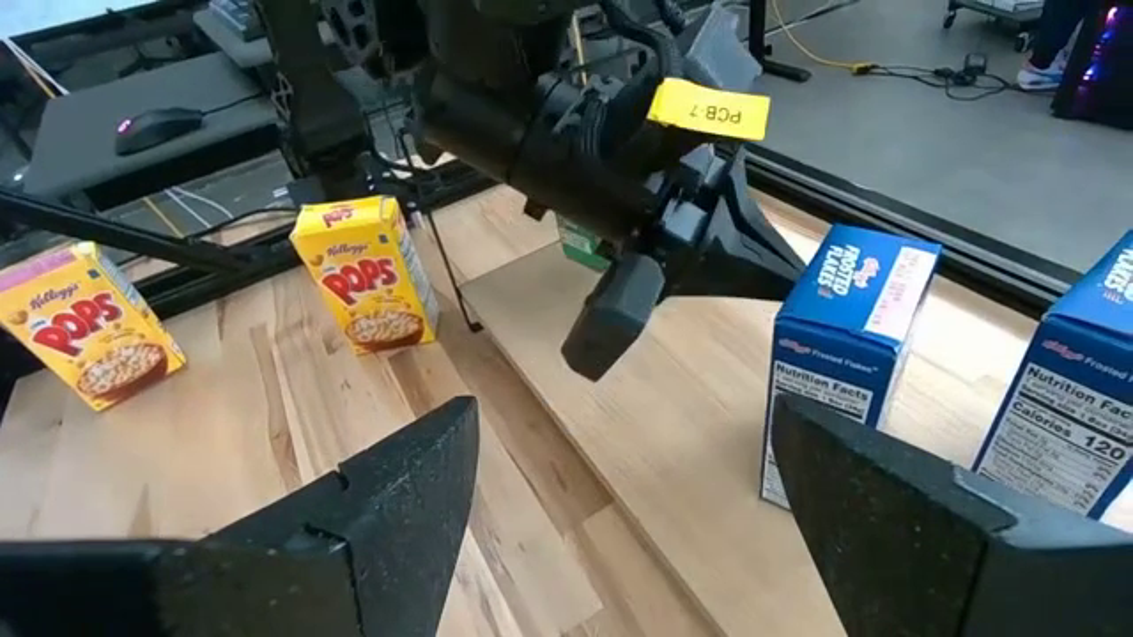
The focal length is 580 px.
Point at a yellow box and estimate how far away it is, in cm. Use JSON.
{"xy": [77, 315], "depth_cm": 45.1}
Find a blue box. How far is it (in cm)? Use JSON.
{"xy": [843, 319], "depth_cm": 20.8}
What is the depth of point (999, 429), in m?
0.230
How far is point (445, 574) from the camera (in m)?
0.087
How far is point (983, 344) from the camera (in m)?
0.400
